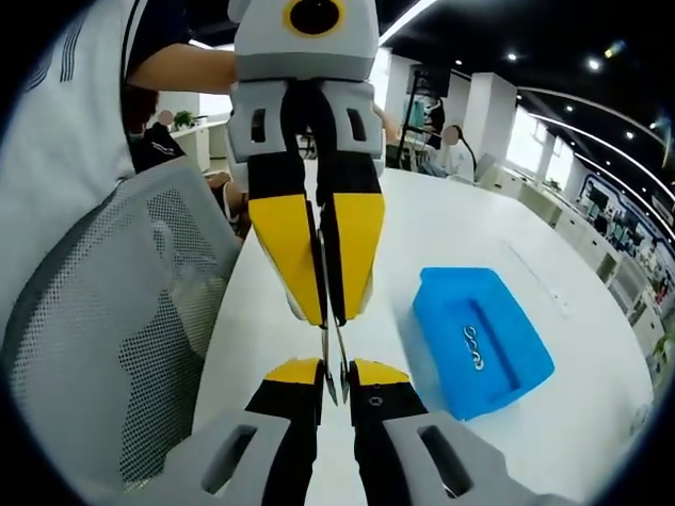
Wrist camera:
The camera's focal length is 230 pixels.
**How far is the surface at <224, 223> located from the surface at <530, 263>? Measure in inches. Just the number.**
24.9

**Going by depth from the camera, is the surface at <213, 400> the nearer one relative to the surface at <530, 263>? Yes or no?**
yes

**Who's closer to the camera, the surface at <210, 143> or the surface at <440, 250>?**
surface at <440, 250>

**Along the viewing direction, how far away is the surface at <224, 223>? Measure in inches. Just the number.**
11.6

